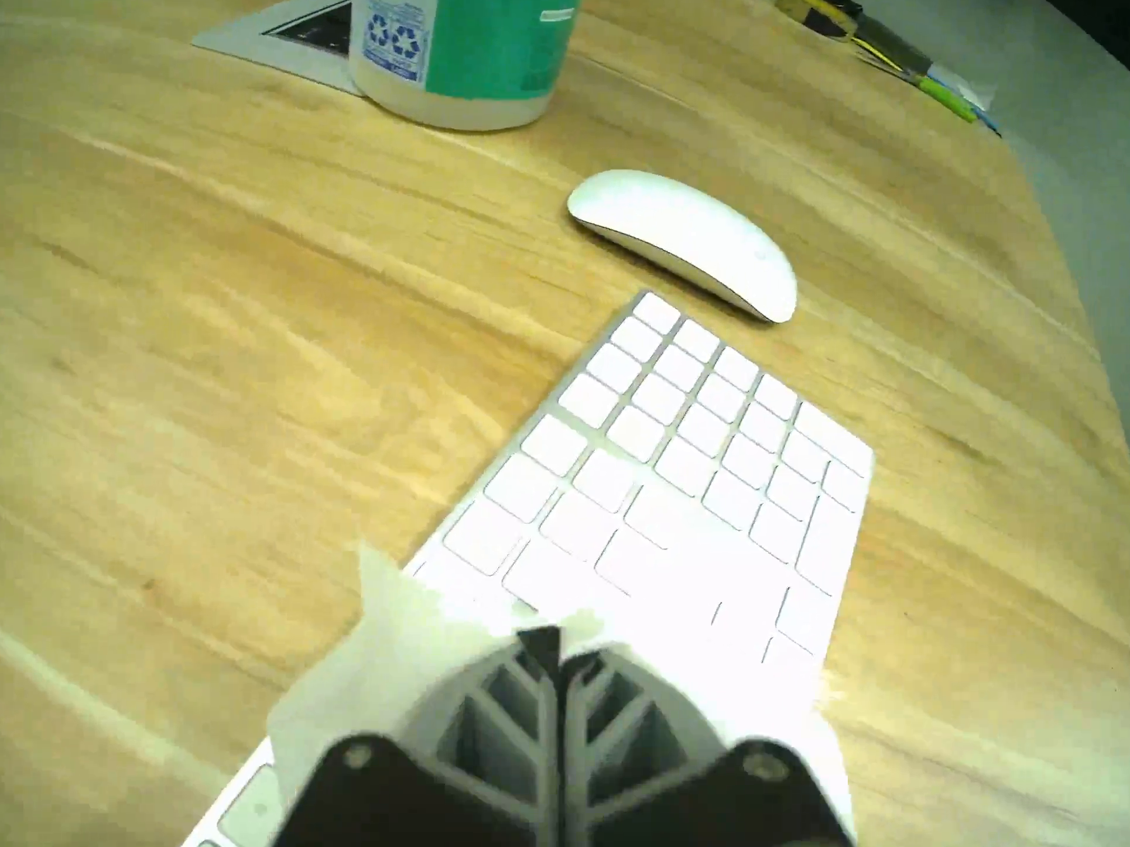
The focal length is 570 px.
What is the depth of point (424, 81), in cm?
23.7
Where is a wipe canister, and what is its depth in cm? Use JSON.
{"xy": [476, 20], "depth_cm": 21.5}
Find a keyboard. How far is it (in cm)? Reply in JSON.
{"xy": [692, 472], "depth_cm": 18.4}
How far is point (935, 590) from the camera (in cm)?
19.8
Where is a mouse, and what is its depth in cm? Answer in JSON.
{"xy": [688, 240], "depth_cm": 23.5}
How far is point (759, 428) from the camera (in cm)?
20.3
